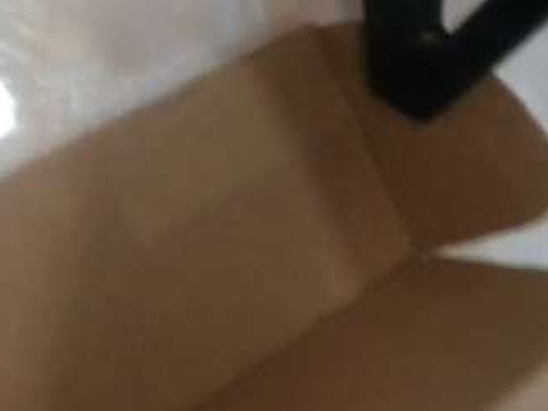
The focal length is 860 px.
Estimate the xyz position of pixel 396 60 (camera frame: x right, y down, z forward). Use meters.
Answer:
(0.024, -0.029, 0.170)

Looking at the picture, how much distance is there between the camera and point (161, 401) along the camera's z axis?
0.536ft

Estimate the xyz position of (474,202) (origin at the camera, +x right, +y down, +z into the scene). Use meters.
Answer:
(0.042, -0.001, 0.180)

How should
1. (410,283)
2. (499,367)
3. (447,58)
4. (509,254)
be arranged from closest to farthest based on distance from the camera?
1. (499,367)
2. (447,58)
3. (410,283)
4. (509,254)

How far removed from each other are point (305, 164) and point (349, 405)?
0.185ft

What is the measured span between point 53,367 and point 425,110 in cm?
8.8

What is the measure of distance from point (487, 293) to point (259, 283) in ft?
0.148

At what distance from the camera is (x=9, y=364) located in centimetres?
15.0

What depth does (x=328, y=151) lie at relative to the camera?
0.609ft

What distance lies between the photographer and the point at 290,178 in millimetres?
180

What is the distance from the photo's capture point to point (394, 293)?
18.1 centimetres

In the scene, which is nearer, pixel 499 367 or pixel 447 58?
pixel 499 367

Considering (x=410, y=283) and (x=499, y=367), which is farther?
(x=410, y=283)

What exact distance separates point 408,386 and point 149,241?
56 millimetres

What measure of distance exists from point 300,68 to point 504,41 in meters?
0.048

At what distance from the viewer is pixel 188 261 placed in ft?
0.551

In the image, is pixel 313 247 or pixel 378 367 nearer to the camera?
pixel 378 367

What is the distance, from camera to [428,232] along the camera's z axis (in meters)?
0.192

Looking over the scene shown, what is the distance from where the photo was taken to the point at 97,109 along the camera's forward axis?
0.163 meters

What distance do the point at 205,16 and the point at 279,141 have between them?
0.099 feet

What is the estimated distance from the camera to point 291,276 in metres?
0.179

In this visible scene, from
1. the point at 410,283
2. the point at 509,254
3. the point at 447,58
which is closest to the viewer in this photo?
the point at 447,58

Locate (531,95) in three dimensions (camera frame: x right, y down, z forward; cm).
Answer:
(7.0, -2.9, 23.0)
